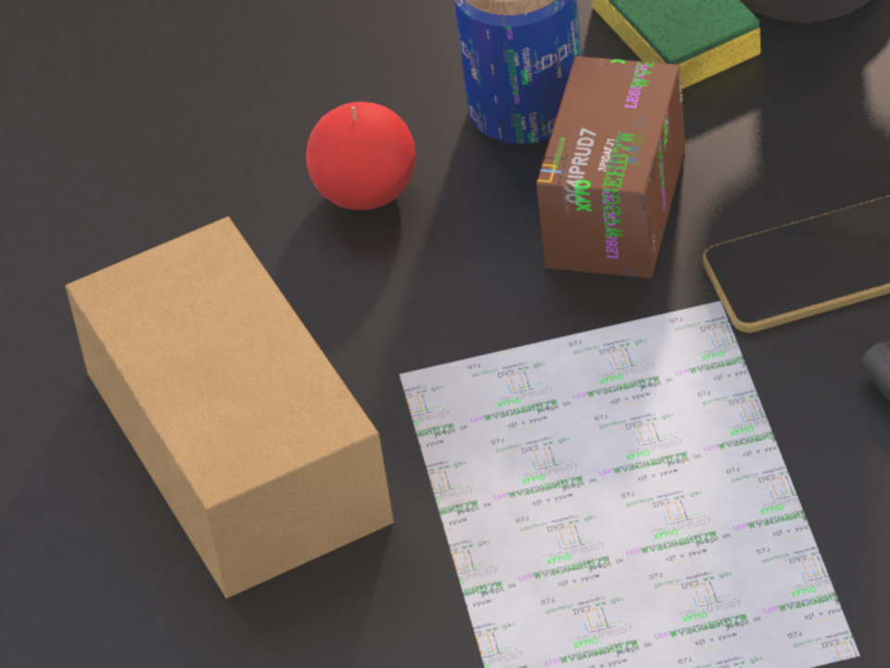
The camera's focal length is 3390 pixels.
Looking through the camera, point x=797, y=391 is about 2.10 metres away.
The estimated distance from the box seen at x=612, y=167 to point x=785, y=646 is 0.35 metres.
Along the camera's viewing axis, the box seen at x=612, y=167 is 2.14 metres out.
